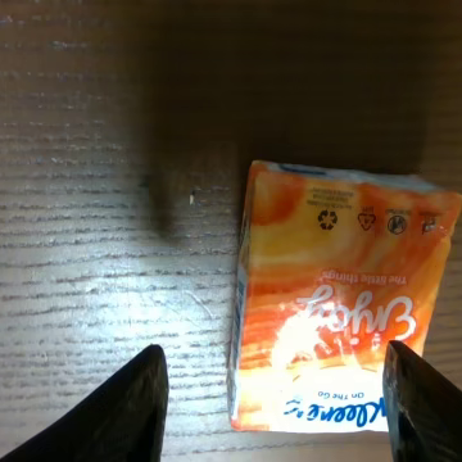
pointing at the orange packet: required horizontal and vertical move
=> About 1.9 centimeters to the right and 2.9 centimeters up.
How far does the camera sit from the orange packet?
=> The depth is 10.0 centimeters.
